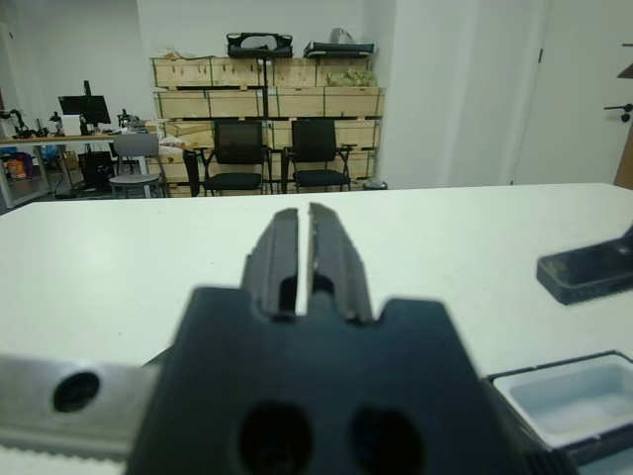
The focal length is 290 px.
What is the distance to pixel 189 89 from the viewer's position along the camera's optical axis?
8.278 ft

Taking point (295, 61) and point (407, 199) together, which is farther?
point (295, 61)

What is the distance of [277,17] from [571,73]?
95.66 inches

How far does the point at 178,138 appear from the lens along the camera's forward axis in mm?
2594

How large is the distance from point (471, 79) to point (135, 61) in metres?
3.658

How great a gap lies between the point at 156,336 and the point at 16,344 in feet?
0.360

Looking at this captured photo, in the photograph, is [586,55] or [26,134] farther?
[26,134]

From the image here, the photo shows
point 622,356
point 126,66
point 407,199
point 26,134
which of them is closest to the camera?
point 622,356

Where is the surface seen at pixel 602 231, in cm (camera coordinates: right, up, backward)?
(46.0, 1.2, -43.1)

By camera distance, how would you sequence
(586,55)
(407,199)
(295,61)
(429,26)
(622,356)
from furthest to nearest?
1. (295,61)
2. (429,26)
3. (586,55)
4. (407,199)
5. (622,356)

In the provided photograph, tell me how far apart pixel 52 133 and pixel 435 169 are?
3.950 m

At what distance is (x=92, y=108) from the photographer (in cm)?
316.0

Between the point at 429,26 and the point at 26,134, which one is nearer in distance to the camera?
the point at 429,26

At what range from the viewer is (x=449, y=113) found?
2373 millimetres

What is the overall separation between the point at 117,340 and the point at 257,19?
10.983ft

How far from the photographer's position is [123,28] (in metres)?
3.382

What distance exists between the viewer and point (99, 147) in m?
3.645

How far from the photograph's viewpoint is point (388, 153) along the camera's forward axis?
8.305 ft

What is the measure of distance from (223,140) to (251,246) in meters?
2.241

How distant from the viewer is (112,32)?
339.1 cm

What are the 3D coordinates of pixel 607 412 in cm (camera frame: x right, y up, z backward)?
(18.1, -10.2, -16.1)

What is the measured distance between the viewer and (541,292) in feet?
0.939

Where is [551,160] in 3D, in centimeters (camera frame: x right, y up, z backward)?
(186.0, 57.6, -212.7)
